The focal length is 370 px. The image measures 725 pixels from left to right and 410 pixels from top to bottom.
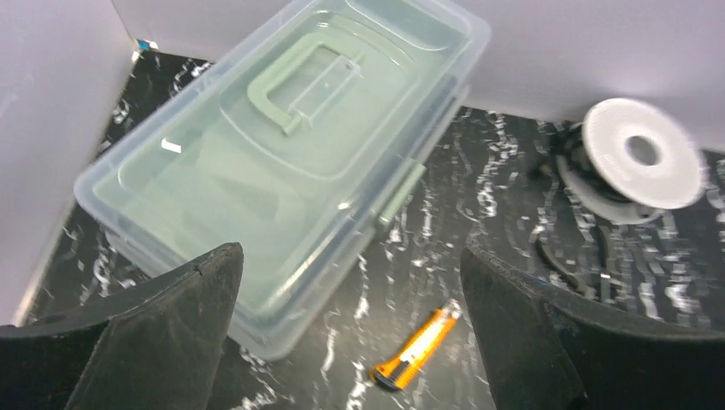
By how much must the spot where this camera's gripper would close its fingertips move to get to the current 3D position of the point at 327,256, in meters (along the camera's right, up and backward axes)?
(-0.020, -0.020, -0.141)

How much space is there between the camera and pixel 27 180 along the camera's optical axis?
425mm

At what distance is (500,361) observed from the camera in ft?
0.356

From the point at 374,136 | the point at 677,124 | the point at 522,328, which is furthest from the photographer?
the point at 677,124

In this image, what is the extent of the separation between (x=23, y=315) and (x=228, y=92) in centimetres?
35.4

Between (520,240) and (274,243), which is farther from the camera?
(520,240)

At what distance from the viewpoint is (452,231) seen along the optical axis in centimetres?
53.8

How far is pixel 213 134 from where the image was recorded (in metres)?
0.320

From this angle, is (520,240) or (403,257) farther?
(520,240)

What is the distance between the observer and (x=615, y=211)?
589 millimetres

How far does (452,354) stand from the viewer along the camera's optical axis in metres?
0.469

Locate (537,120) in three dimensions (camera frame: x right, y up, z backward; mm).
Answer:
(320, 157, -648)

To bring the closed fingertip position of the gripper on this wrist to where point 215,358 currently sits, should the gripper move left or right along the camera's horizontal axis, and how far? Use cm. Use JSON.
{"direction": "left", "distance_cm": 4.5}

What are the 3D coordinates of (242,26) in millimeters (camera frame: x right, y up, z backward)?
(-167, 269, -541)

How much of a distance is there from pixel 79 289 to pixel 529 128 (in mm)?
702

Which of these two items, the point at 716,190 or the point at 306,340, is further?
the point at 716,190

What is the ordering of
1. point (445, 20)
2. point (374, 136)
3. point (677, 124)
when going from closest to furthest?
point (374, 136), point (445, 20), point (677, 124)

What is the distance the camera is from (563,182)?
0.603 m

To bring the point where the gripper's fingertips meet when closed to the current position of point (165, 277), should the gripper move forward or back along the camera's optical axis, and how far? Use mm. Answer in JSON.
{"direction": "back", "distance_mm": 45}

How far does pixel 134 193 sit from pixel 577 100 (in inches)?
25.87

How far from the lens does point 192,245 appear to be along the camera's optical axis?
0.281m

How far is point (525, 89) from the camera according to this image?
0.599 meters

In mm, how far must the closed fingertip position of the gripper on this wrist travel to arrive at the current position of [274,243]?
151

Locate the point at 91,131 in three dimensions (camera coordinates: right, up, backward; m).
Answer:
(-0.363, 0.106, -0.503)

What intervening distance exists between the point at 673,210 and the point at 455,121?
399 mm

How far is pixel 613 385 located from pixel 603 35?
59.0 centimetres
